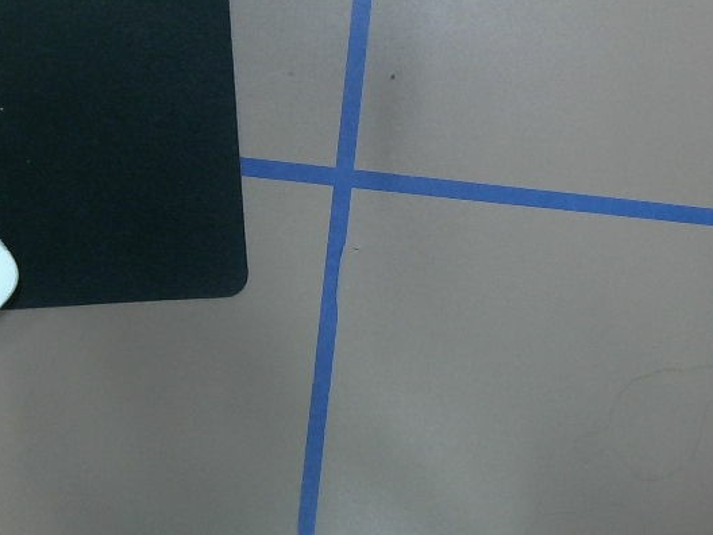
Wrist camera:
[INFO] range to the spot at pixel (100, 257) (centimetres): 33.5
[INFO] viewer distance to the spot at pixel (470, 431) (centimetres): 36.2
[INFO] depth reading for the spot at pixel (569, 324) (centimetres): 35.9
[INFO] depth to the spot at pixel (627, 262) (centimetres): 35.7
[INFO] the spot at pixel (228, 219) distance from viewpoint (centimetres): 33.7
